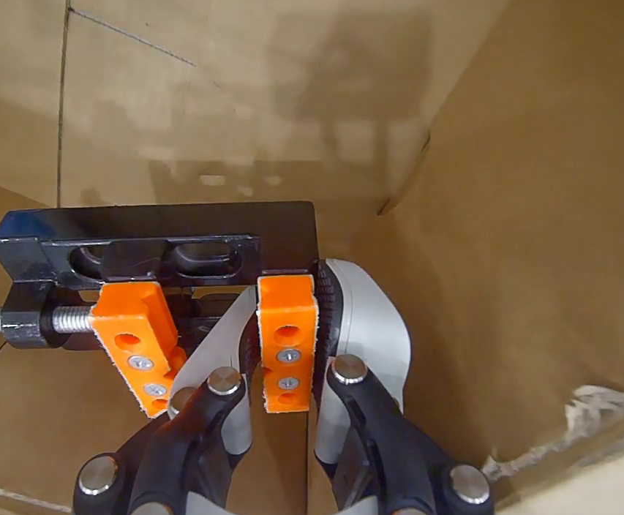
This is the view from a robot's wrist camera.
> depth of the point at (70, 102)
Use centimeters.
18.5
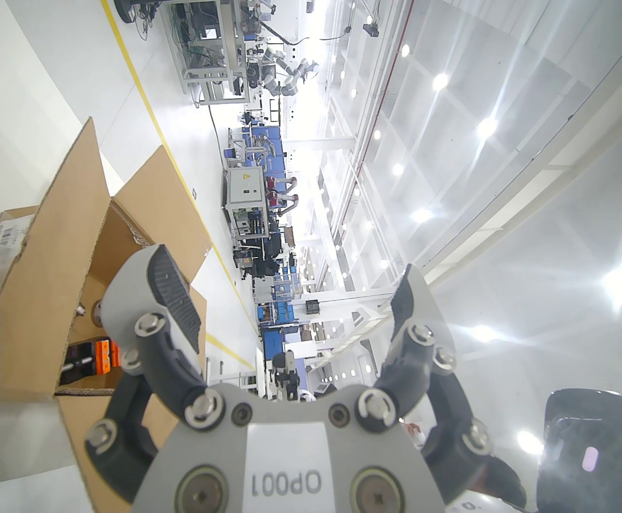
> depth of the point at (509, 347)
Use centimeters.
291.2
